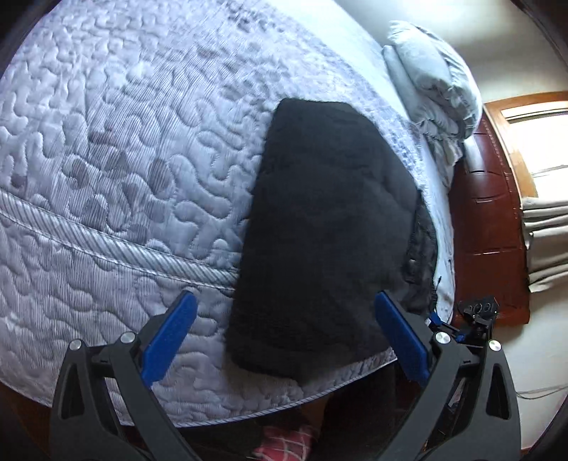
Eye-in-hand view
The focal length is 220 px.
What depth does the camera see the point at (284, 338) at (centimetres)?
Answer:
The camera is 13.5 centimetres from the point at (284, 338).
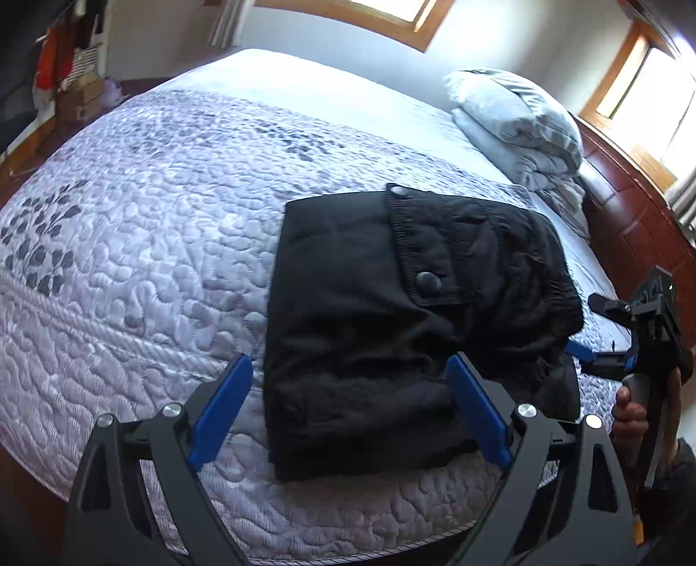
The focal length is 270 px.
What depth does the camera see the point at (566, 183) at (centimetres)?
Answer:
The camera is 93.1 centimetres from the point at (566, 183).
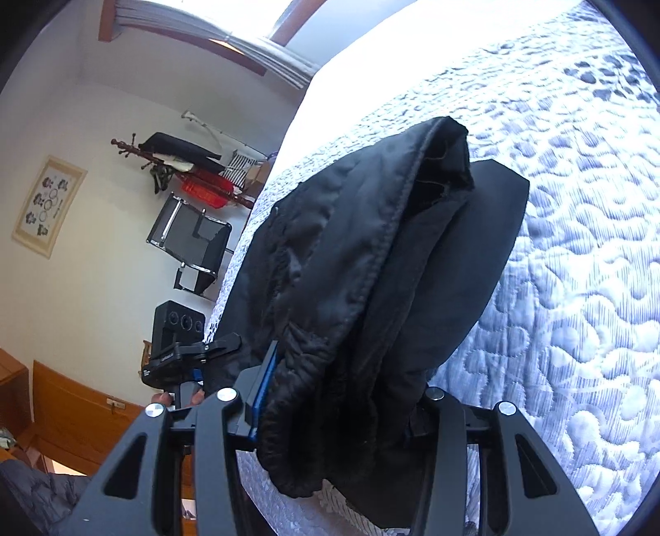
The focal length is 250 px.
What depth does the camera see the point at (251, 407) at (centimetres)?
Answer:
The camera is 7.6 centimetres from the point at (251, 407).
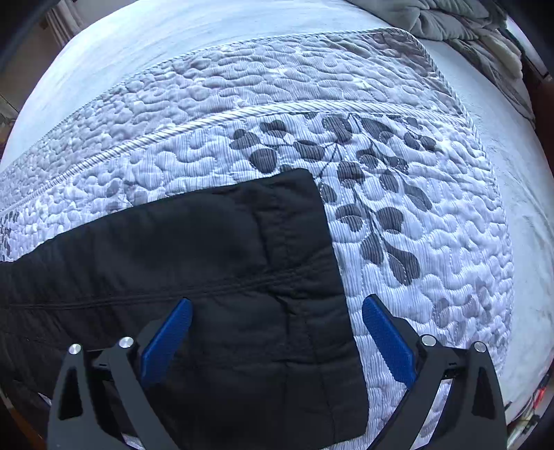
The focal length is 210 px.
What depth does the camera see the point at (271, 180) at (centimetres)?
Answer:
The camera is 16.9 centimetres from the point at (271, 180).
